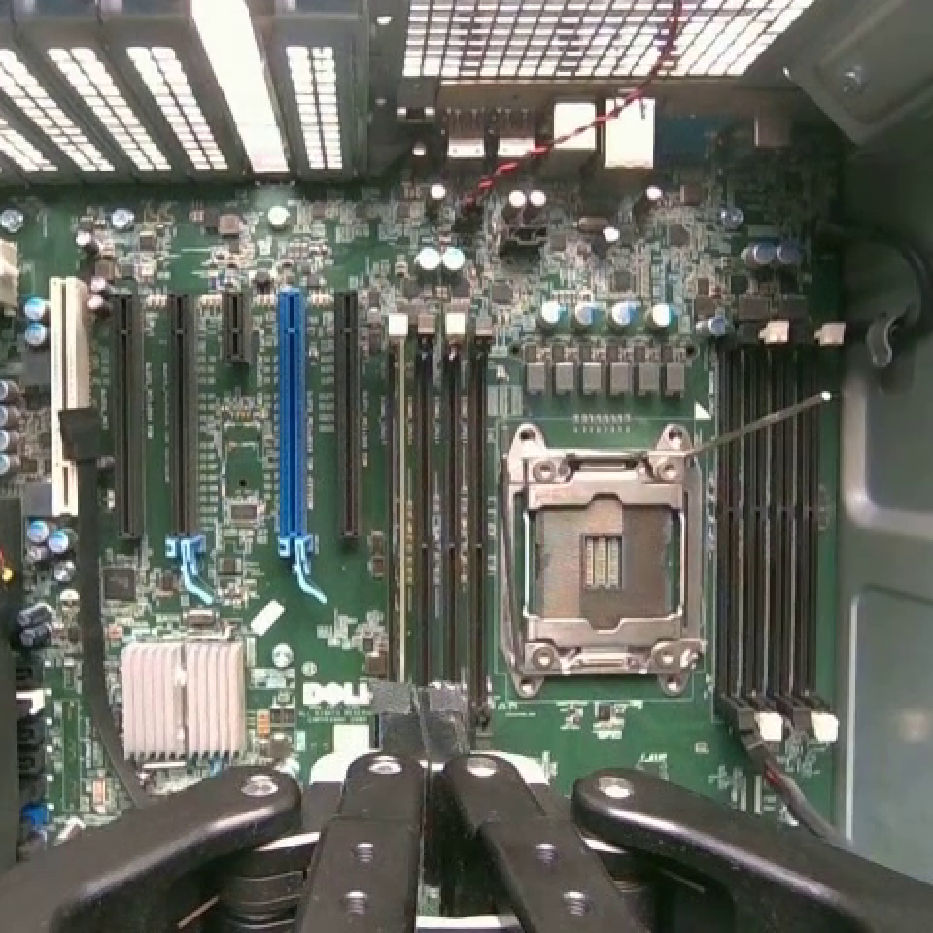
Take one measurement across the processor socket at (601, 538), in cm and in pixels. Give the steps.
True span ≈ 8.3 cm
Edge pixels: (601, 451), (601, 673)
Span in pixels = 673 − 451 = 222 px
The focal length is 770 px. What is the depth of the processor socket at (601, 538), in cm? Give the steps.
Distance = focal length × true span / span in pixels = 770 × 8.3 / 222 = 28.8 cm
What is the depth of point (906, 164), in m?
0.252
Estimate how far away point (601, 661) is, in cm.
28.6
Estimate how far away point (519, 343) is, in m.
0.288
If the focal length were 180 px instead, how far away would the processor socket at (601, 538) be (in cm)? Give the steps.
Distance = focal length × true span / span in pixels = 180 × 8.3 / 222 = 6.7 cm
